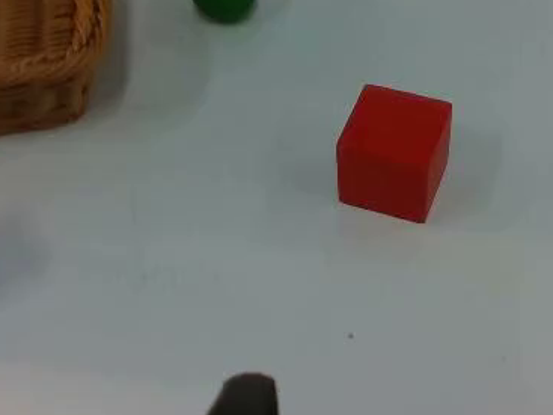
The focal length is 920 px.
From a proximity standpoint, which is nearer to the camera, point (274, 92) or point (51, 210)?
point (51, 210)

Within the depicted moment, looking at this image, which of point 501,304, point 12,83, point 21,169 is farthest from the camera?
point 21,169

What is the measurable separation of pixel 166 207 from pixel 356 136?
0.115 meters

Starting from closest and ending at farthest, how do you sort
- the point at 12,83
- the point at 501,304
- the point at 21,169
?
the point at 501,304 → the point at 12,83 → the point at 21,169

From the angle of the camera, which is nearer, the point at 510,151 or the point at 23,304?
the point at 23,304

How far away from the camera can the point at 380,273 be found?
46.7 centimetres

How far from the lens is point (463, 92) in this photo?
1.788ft

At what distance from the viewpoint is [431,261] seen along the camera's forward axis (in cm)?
46.9

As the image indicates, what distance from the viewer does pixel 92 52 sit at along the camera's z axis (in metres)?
0.495

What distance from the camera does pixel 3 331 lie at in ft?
1.518

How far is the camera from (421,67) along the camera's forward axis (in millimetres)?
562

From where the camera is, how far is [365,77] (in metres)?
0.559

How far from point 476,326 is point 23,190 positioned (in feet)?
0.850

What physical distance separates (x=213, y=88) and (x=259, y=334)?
0.586ft

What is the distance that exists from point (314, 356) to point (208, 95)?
19.2 cm

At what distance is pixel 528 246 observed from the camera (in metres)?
0.471

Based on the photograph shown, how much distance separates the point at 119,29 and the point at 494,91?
245 millimetres

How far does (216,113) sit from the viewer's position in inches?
21.59

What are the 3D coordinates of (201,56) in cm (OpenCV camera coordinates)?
(-4.8, -9.5, 58.1)

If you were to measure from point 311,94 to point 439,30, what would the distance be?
0.323 feet

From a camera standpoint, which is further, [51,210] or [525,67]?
[525,67]

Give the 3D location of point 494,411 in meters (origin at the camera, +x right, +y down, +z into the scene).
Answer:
(0.099, 0.092, 0.415)

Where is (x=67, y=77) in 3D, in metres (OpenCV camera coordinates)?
(-0.111, -0.069, 0.494)
